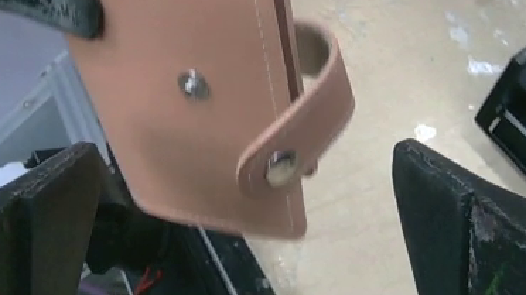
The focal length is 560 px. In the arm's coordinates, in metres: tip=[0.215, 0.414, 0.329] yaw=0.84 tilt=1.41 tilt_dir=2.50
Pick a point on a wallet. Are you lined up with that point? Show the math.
Wallet: at (221, 96)
Going straight down, the gripper lands at: (244, 149)
Gap right in the picture ≈ 0.002 m
Gap up in the picture ≈ 0.008 m
Picture right, in the arm's axes = (cos(yaw), sin(yaw)) = (cos(0.84), sin(0.84)) = (0.667, 0.745)
Picture up, in the arm's axes = (-sin(yaw), cos(yaw)) = (-0.745, 0.667)
Move = gap right × picture right + gap up × picture up = 0.002 × (0.667, 0.745) + 0.008 × (-0.745, 0.667) = (-0.005, 0.007) m
Target = tip + move = (0.215, 0.414) + (-0.005, 0.007) = (0.210, 0.421) m
Length of the move = √((-0.005)² + 0.007²) = 0.009 m
Lined up (within 0.02 m)? 0.009 < 0.02, so yes
